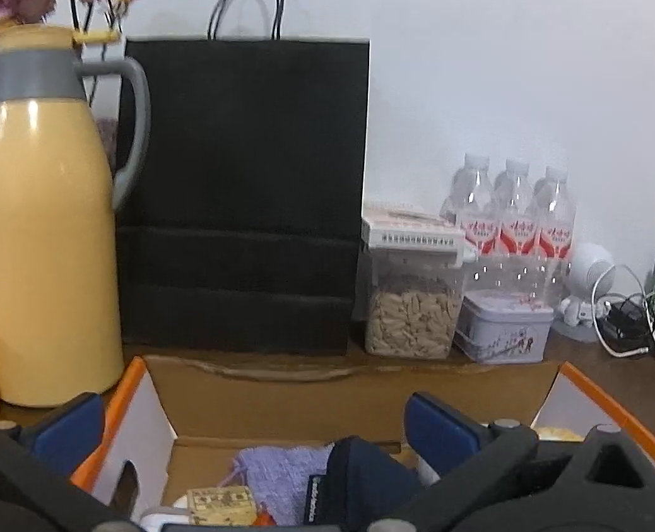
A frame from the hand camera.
- How much distance separates the camera from pixel x=113, y=366? Reply in plain English.
- In this image, the depth of pixel x=113, y=366 is roughly 37.6 centimeters.
- the depth at pixel x=503, y=351? Reply in plain English.
- The range from the camera to pixel x=503, y=351 is 50.0 centimeters.
- Length of the straight line joining pixel x=489, y=409 and pixel x=13, y=226? Reply in plain English.
- Going straight from pixel x=489, y=409 to pixel x=13, y=226 covers 38.8 centimeters.
- Let me know the depth of pixel x=489, y=409. Reply in plain English.
- The depth of pixel x=489, y=409 is 34.3 centimeters.
